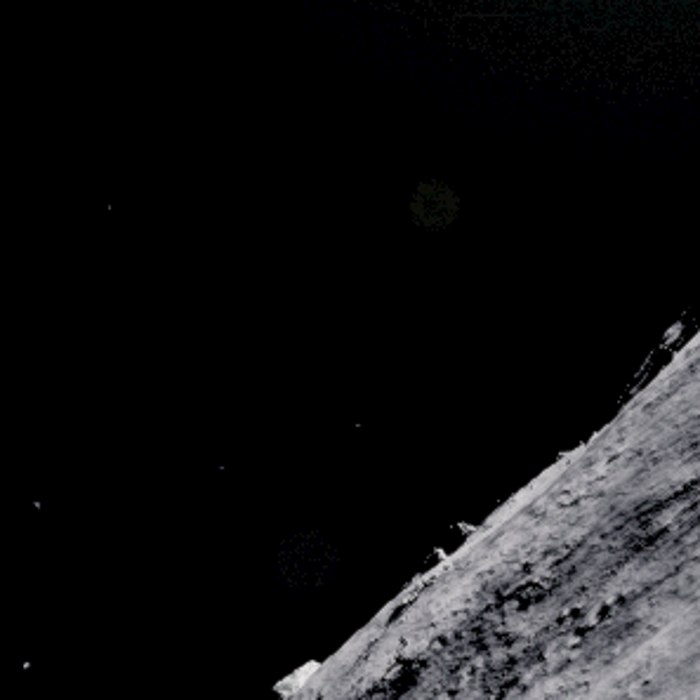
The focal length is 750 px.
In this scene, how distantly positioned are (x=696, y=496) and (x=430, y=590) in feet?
126

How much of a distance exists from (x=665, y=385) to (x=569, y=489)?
8.07 metres

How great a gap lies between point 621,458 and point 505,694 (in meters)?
15.7

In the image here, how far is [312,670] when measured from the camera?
72.6m

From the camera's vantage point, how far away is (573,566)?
27.3 m

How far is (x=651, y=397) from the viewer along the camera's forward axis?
4276 cm

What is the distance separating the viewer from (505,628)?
28.8 metres

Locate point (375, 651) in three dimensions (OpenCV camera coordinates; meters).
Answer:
(1.97, 21.11, 52.23)

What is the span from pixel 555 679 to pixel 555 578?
929cm

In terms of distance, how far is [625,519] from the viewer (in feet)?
86.4

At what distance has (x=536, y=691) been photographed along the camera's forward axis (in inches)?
787

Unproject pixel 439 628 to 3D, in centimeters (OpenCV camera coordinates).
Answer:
(505, 1535, 4107)

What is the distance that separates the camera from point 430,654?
3745 cm

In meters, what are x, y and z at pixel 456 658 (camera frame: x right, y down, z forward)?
(4.62, 13.21, 31.79)

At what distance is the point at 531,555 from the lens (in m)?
35.0

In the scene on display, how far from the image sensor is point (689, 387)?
35.1m

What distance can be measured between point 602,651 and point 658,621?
109 inches
